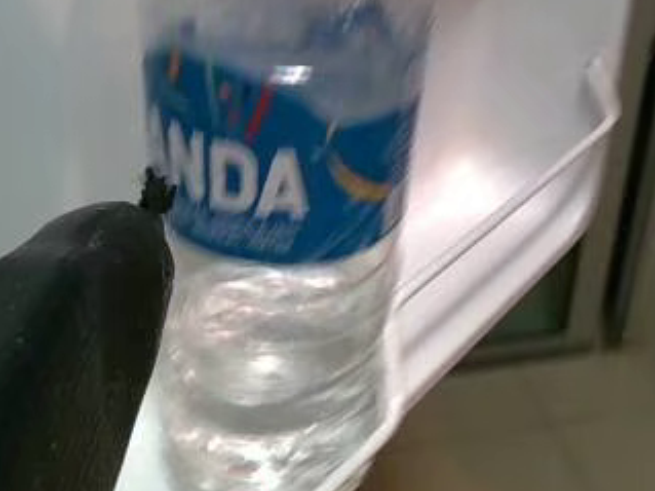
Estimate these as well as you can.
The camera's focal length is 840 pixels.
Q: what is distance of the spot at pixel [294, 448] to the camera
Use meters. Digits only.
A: 0.224
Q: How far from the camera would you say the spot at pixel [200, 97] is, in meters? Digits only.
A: 0.158
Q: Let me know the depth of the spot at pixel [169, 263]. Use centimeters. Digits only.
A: 10.2
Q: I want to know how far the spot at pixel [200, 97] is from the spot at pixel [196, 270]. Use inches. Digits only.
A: 1.7
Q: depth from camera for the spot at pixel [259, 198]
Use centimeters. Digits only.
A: 17.0
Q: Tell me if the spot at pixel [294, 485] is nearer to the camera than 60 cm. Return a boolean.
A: True
